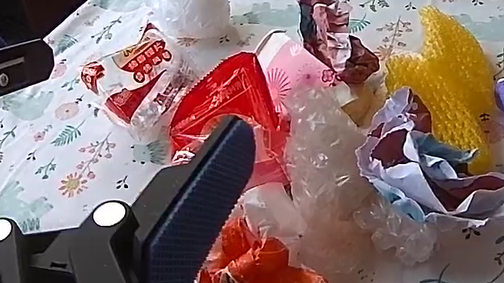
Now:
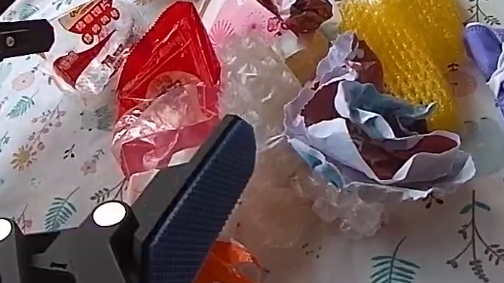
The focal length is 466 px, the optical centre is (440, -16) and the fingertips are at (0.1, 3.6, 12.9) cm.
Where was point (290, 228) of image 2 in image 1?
[349, 255]
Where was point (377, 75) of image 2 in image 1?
[429, 125]
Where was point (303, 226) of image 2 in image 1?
[360, 254]
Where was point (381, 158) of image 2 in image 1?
[441, 195]
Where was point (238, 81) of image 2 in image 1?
[307, 128]
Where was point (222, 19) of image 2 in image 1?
[275, 67]
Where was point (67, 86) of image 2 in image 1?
[120, 121]
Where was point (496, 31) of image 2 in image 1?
out of view
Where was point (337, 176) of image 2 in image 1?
[415, 209]
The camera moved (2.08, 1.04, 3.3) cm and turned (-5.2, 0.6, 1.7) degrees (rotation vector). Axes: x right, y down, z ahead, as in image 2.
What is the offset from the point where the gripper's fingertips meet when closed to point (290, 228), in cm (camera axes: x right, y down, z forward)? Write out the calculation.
Match in image 1: (349, 255)
Lens distortion: too large to triangulate
Estimated depth ~ 16.7 cm
Right of the camera ~ -6.2 cm
Down from the camera ~ 10.1 cm
Offset = (right, down, depth) - fingertips = (-6.2, 10.1, 16.7) - (0.1, 3.6, 12.9) = (-6.3, 6.5, 3.8) cm
If I closed now, would that point be between the fingertips? no
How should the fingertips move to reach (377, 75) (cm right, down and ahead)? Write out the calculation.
Match in image 1: (429, 125)
Lens distortion: small
Corrected for the turn = (429, 125) rotated by (5.2, -0.6, -1.7) degrees = (428, 80)
Disparity in x = 428 - 377 = 51 px
Pixels from centre = 428 - 440 = -12 px
Depth = (focal length * move right - pixels from centre * move ahead) / disparity = (466 * 2.08 - (-12) * 3.3) / 51 = (969.28 - (-39.6)) / 51 = 1008.88 / 51 = 19.8 cm
Right of the camera = (x - centre x) * depth / focal length = (377 - 440) * 19.8 / 466 = -2.7 cm
Down from the camera = (y - centre y) * depth / focal length = (75 - (-16)) * 19.8 / 466 = 3.9 cm
Offset = (right, down, depth) - fingertips = (-2.7, 3.9, 19.8) - (0.1, 3.6, 12.9) = (-2.8, 0.3, 6.9) cm
If I closed now, would that point be between the fingertips? no
